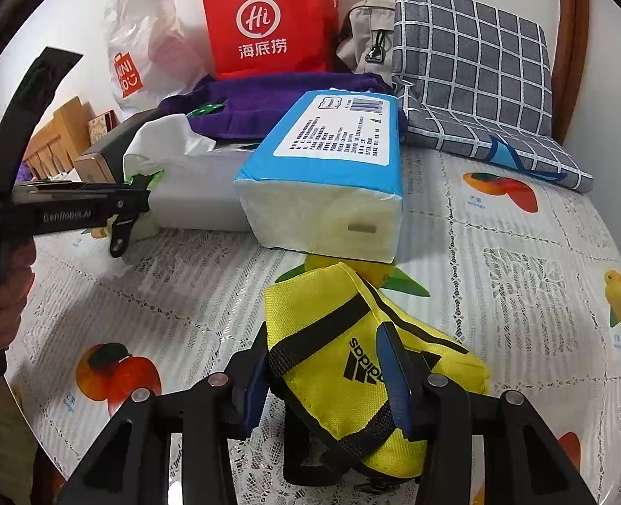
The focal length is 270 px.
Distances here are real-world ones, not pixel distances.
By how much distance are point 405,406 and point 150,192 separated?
0.676 feet

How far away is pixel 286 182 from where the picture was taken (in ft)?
0.425

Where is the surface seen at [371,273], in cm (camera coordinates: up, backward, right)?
(-1.3, -15.5, 3.6)

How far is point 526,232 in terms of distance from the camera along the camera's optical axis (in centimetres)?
16.5

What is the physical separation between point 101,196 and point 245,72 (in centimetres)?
41.7

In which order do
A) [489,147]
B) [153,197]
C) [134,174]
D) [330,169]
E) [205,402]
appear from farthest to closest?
[489,147] > [134,174] > [153,197] > [330,169] > [205,402]

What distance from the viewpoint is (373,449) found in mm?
70

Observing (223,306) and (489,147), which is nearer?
(223,306)

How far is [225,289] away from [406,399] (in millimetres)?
122

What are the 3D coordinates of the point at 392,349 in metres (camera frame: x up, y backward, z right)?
(-0.033, -0.085, 0.028)

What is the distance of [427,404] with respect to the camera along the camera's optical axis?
0.060 meters

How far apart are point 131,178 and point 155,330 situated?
0.453ft

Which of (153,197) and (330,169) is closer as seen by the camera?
(330,169)

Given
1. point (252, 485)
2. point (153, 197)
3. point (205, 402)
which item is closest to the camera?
point (205, 402)

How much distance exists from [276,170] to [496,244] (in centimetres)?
15.8

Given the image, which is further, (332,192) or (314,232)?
(314,232)

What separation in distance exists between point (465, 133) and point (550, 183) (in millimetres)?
126

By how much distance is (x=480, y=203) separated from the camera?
7.45 inches

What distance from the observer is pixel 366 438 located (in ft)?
0.243

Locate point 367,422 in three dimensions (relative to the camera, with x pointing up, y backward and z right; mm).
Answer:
(-59, -79, 19)

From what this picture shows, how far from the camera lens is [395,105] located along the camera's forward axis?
19.5 cm

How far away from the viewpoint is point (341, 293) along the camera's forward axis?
10.7 centimetres

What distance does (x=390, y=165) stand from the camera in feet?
0.429
